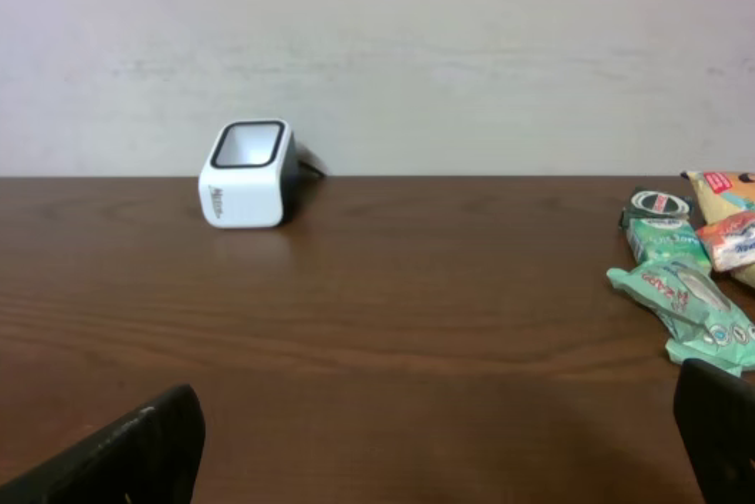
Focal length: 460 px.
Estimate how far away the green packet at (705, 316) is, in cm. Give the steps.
True span ~ 5.6 cm
Endpoints: (670, 352), (726, 297)
Span in the image = sqrt((726 - 670)**2 + (352 - 297)**2) = 78 px
Distance from the camera = focal length * true span / span in the image = 460 * 5.6 / 78 = 33.0 cm
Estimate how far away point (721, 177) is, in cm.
46.8
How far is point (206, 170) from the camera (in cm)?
49.5
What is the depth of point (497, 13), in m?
0.525
